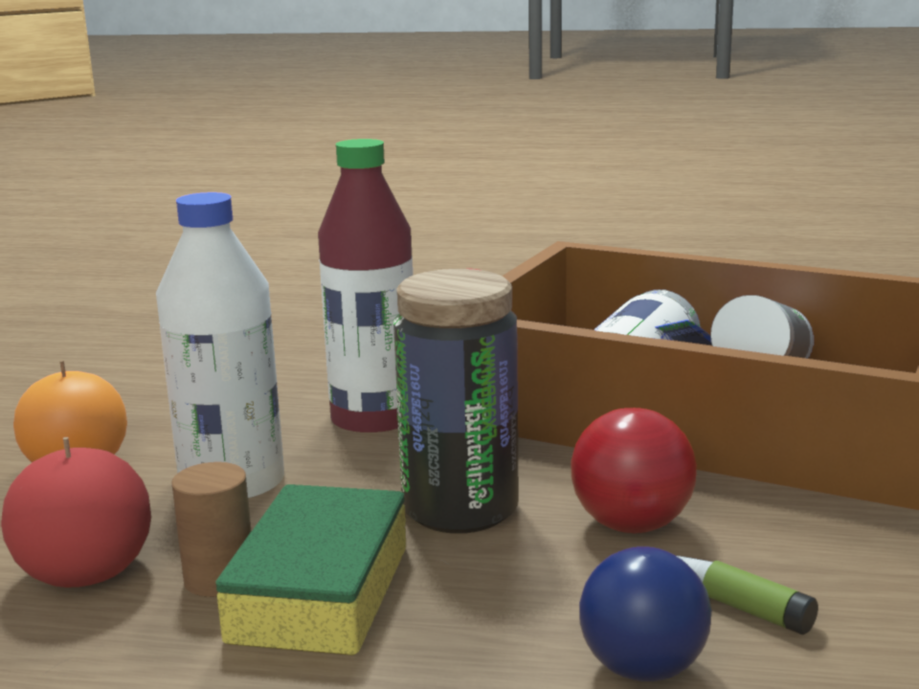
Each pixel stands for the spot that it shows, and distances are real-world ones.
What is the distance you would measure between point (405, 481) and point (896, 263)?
654 millimetres

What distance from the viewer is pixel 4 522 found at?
0.576 m

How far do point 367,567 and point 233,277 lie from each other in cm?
19.4

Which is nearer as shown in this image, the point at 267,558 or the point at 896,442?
the point at 267,558

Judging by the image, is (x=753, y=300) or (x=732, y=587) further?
(x=753, y=300)

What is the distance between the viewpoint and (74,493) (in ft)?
1.858

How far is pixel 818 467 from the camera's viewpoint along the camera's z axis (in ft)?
2.192

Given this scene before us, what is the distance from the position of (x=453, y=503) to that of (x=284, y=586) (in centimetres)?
12.5

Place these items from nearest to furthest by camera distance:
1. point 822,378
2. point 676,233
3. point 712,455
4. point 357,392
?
1. point 822,378
2. point 712,455
3. point 357,392
4. point 676,233

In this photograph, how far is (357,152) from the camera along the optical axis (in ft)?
2.364

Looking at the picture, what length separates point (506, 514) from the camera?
2.103 ft

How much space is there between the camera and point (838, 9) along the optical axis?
3317mm

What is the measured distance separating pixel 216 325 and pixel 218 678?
204mm

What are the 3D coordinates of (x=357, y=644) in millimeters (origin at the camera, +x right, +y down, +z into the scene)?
(-46, 136, 532)

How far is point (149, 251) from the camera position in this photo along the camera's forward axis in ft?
3.987

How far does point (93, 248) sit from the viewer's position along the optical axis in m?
1.232

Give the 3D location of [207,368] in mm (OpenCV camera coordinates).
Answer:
(-140, 14, 654)

